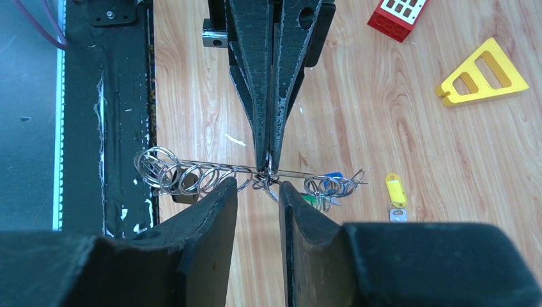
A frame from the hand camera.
From the end effector fingertips to the yellow-tagged key at pixel (394, 183) it is 30.1 cm.
